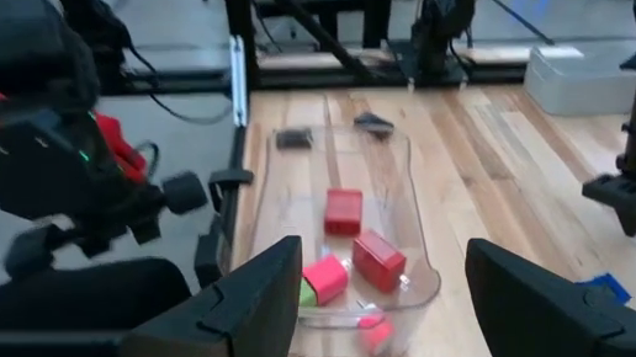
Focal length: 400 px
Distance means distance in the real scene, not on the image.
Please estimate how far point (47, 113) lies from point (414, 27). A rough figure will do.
I'd say 67 centimetres.
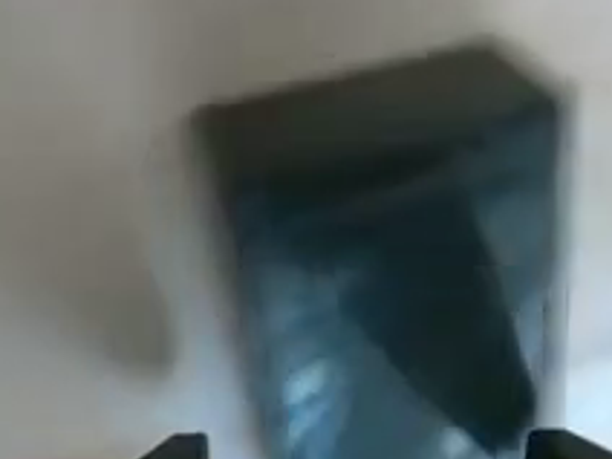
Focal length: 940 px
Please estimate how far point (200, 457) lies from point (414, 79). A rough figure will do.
I'd say 5 centimetres.
